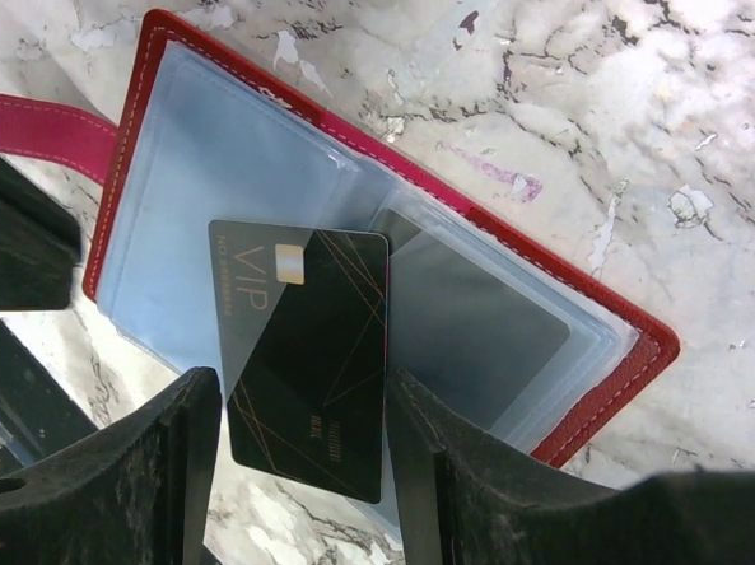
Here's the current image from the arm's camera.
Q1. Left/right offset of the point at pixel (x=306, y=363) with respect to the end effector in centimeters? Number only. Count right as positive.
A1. 0.1

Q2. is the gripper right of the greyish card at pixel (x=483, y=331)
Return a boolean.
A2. false

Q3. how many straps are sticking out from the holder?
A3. just one

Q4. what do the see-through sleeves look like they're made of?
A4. they look like clear plastic.

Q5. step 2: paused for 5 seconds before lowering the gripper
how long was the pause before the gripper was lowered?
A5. 5 seconds

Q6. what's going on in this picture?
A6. a black gripper is at a dark vip card lying on an open red card holder with clear sleeves, on a worn marble-patterned surface.

